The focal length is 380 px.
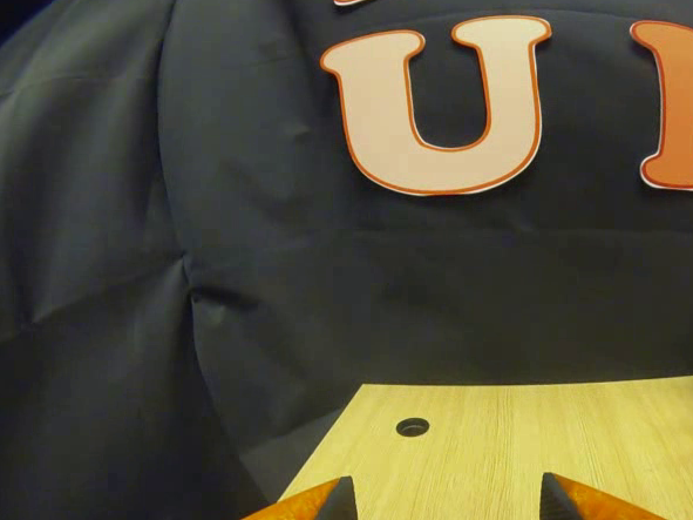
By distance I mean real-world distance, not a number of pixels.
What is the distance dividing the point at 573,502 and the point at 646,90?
592 millimetres

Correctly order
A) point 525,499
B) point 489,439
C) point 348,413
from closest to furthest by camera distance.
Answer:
point 525,499 → point 489,439 → point 348,413

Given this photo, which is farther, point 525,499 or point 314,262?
point 314,262

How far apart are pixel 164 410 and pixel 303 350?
290mm

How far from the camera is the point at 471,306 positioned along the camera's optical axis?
22.78 inches

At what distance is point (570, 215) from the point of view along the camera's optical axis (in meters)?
0.477

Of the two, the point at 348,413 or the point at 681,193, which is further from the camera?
the point at 348,413

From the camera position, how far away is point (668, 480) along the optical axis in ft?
0.827

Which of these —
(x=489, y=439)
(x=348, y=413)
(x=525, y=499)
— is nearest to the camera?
(x=525, y=499)

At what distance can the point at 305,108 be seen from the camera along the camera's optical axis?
23.69 inches

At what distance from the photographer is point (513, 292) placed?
1.786 ft

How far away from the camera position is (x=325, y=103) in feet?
1.946

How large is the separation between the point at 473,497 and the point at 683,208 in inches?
22.33

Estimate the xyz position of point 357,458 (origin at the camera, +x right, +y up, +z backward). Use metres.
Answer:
(0.001, -0.334, -0.494)

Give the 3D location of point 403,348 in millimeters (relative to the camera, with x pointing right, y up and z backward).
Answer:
(101, -179, -651)

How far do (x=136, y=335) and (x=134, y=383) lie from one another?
0.273 ft

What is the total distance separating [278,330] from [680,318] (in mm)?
710

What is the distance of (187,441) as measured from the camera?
1.805ft

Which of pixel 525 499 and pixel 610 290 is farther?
pixel 610 290

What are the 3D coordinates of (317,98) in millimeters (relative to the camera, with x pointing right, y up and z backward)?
(-67, 315, -594)

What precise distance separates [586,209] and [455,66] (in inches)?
12.52

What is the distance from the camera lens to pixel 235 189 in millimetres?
607

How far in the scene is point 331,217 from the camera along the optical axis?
2.090 ft
